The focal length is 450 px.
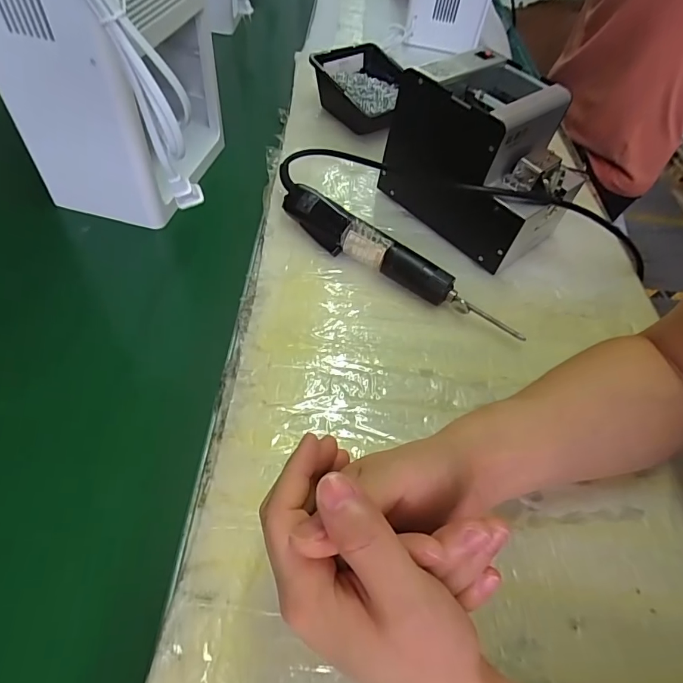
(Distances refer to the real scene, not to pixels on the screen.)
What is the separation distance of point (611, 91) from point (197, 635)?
39.09 inches

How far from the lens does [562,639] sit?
286 mm

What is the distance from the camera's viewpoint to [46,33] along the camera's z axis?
0.357 m

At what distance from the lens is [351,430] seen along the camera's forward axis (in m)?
0.356

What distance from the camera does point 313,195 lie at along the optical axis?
18.16 inches

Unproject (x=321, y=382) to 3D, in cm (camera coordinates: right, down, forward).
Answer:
(-1.7, 3.5, 37.9)

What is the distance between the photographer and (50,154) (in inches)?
17.82

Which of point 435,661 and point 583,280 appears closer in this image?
point 435,661

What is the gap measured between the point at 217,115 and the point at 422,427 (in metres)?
0.482

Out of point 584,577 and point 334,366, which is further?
point 334,366

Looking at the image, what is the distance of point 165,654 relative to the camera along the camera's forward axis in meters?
0.256

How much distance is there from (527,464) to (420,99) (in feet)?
1.166

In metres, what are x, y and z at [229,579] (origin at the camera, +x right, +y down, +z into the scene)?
(-0.071, 0.151, 0.285)

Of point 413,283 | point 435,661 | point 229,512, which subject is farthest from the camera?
point 413,283

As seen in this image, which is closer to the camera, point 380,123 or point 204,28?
point 204,28

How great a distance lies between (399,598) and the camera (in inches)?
6.68

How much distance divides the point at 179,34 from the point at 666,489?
2.096ft

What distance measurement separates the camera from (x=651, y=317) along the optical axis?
0.469m

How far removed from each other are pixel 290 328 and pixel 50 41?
11.88 inches

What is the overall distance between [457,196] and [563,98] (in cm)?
13.8

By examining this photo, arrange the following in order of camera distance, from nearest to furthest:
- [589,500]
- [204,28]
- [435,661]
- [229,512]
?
1. [435,661]
2. [229,512]
3. [589,500]
4. [204,28]

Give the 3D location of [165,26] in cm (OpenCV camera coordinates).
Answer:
(-18.8, -33.6, 47.8)

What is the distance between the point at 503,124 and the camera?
395mm
